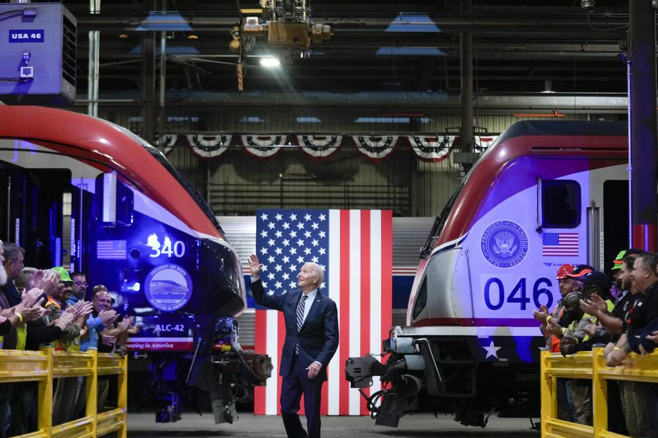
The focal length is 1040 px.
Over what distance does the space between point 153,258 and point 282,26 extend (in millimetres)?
7013

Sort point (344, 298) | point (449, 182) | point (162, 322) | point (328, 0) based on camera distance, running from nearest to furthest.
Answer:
point (162, 322), point (344, 298), point (328, 0), point (449, 182)

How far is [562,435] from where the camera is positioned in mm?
9488

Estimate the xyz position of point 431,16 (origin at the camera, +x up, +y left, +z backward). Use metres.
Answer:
(3.98, -2.02, -20.50)

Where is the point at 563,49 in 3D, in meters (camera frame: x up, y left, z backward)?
(4.13, -5.69, -25.39)

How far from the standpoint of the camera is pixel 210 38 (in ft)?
83.8

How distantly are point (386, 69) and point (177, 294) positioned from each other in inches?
747

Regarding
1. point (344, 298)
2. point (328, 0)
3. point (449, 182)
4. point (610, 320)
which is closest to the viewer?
point (610, 320)

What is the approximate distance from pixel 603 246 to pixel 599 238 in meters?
0.22

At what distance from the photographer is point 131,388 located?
13164 millimetres

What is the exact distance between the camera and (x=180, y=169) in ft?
103

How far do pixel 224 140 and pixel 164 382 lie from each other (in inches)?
628

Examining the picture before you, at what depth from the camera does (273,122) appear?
31.3m

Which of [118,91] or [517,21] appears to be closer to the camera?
[517,21]

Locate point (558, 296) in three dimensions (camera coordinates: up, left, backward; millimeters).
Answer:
(-937, -2784, -12652)

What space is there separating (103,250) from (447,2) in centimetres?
1427

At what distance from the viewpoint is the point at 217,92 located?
2922cm

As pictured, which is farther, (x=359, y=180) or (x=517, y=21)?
(x=359, y=180)

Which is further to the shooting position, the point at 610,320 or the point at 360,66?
the point at 360,66

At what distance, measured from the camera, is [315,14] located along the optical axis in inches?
787

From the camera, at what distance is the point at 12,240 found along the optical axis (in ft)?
41.8

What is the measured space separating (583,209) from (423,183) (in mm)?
18257

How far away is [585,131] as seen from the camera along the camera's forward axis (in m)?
13.2
